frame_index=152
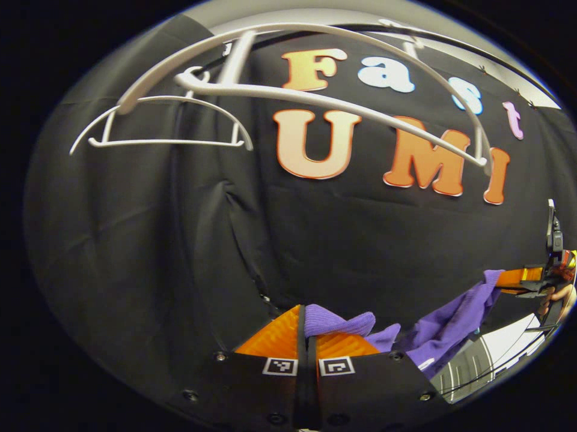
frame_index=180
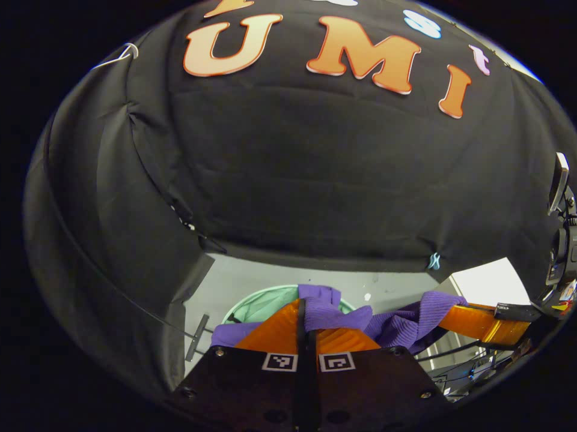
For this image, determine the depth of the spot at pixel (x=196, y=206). Close to 867 mm.
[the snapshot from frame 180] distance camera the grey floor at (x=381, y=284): Depth: 1014 mm.
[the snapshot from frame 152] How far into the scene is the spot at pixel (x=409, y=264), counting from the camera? It's about 736 mm away.
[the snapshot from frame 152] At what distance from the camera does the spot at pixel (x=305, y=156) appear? I'd estimate 715 mm.
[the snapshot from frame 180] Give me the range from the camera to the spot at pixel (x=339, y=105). 511 mm or so.
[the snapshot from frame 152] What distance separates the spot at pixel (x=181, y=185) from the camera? The depth is 581 mm.
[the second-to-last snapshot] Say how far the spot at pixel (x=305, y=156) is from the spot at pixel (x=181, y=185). approx 474 mm
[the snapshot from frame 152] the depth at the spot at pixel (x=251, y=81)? It's 624 mm away.
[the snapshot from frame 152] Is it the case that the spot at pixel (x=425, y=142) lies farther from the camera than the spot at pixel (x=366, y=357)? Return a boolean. True
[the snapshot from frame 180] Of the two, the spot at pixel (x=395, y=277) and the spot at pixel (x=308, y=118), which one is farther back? The spot at pixel (x=395, y=277) is further away.
